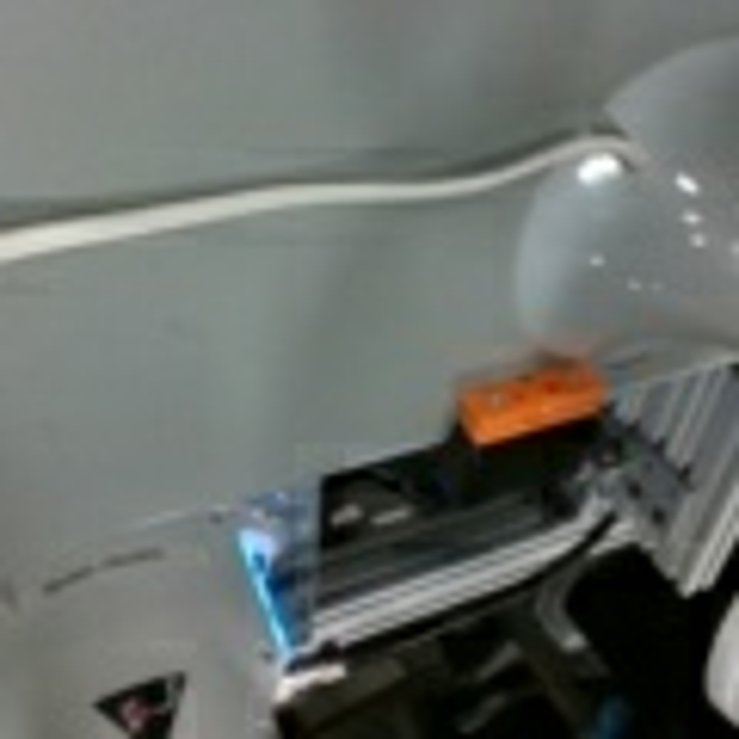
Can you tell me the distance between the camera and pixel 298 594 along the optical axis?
568 mm

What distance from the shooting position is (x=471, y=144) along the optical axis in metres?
0.279

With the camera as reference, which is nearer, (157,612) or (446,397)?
(446,397)

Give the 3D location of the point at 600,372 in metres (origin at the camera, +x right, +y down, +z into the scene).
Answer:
(0.080, -0.011, 0.373)

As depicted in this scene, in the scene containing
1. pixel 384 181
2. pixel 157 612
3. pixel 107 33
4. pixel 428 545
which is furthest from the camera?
pixel 428 545

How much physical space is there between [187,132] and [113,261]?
41mm

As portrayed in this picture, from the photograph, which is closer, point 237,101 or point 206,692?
point 237,101

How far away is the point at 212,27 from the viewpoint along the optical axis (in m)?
0.226

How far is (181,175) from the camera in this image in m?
0.244

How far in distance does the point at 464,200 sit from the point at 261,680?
0.786 ft

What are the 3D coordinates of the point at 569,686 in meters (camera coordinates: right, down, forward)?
(0.273, 0.463, 1.507)

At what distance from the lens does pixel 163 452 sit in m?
0.302

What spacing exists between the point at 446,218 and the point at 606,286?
7.2 cm

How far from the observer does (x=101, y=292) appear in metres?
0.255

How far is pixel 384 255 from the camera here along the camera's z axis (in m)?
0.292

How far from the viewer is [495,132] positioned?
0.281 metres

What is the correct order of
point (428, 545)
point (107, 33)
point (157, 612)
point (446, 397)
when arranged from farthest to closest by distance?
point (428, 545)
point (157, 612)
point (446, 397)
point (107, 33)

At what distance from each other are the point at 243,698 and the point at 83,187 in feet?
0.815

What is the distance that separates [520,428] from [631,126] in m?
0.116

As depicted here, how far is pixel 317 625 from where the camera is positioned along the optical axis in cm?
66.1

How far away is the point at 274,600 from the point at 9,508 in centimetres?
28.7

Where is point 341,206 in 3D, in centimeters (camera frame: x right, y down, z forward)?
(-1.7, -5.7, 27.4)

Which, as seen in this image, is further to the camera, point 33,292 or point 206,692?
point 206,692
